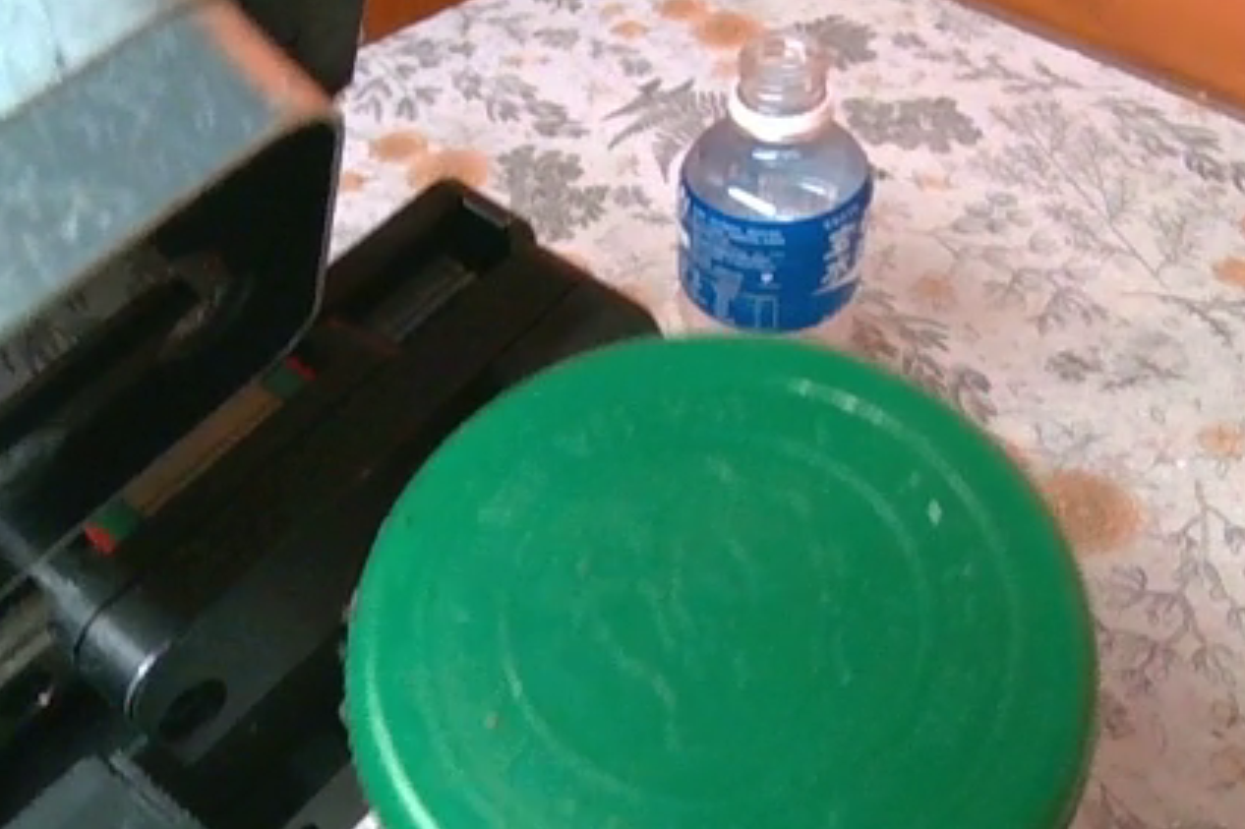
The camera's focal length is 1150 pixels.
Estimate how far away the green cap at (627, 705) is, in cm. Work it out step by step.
Real span: about 3.6 cm
Endpoints: (346, 705), (1093, 705)
Span in pixels = 1093 - 346 = 747 px
Distance from the camera = focal length * real span / span in pixels = 1150 * 3.6 / 747 = 5.5 cm
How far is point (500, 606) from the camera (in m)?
0.058
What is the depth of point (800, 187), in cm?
35.7
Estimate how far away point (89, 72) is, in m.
0.063
